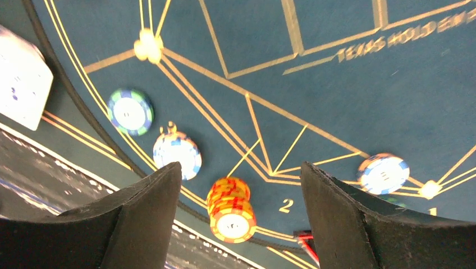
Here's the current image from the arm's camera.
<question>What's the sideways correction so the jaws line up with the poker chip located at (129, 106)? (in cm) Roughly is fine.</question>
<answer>Around 10 centimetres to the left.</answer>
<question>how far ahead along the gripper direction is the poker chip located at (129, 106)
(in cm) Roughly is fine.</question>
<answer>Approximately 8 centimetres.</answer>
